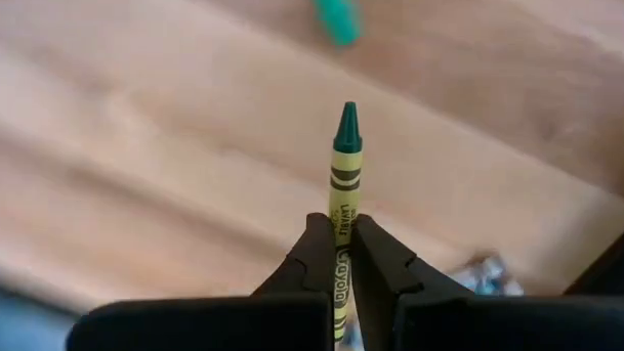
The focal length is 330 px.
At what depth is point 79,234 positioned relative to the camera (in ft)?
0.60

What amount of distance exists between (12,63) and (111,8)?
0.06 m

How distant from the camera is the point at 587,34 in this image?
11.7 cm

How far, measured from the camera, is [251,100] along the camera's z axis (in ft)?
0.46

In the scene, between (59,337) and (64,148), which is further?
(59,337)

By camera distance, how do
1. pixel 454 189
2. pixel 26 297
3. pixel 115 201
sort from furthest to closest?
pixel 26 297 > pixel 115 201 > pixel 454 189

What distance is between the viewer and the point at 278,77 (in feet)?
0.45

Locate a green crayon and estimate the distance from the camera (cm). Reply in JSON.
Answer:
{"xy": [343, 182], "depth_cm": 9.4}

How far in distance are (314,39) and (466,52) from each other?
0.06 meters

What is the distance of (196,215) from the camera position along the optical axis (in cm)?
17.0

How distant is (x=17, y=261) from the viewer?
0.20 meters

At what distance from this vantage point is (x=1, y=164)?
16.8 centimetres

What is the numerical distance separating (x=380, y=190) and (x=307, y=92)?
0.181 ft

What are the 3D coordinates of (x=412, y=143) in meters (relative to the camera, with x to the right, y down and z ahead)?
(0.043, -0.014, 0.141)

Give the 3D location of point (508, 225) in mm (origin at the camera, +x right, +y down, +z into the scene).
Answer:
(91, 23, 153)

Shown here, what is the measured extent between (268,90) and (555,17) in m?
0.11

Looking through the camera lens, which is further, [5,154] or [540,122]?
[5,154]

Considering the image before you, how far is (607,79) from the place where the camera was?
0.402 ft
